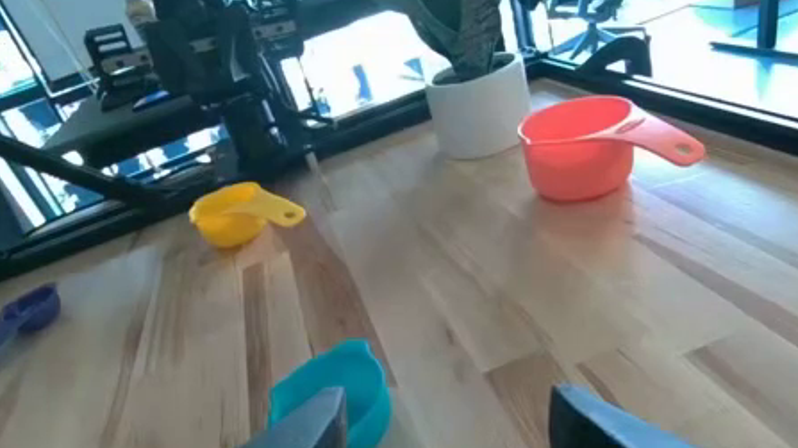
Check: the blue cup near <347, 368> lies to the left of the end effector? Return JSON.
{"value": true}
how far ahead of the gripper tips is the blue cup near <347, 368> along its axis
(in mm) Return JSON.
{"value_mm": 178}
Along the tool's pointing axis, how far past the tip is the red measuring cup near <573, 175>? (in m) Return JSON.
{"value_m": 0.335}
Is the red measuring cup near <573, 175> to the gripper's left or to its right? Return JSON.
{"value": "right"}
